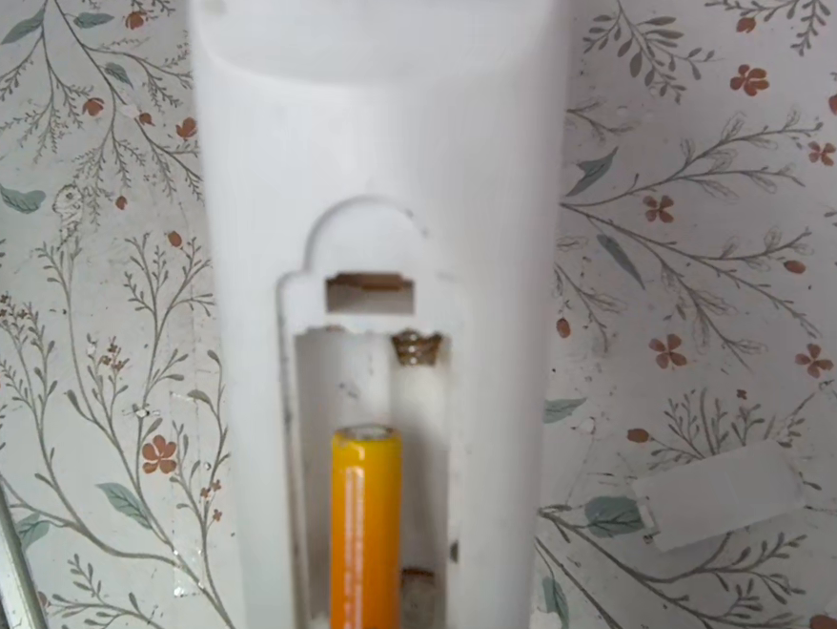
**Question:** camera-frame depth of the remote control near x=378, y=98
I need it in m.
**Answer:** It's about 0.077 m away.

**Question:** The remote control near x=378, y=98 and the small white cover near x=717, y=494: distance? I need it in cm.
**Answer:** Estimated: 22.0 cm.

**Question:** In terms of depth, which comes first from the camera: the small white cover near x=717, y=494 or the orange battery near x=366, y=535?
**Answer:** Pretty sure it's the orange battery.

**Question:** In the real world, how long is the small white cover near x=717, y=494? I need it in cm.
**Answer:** Approximately 6.0 cm.

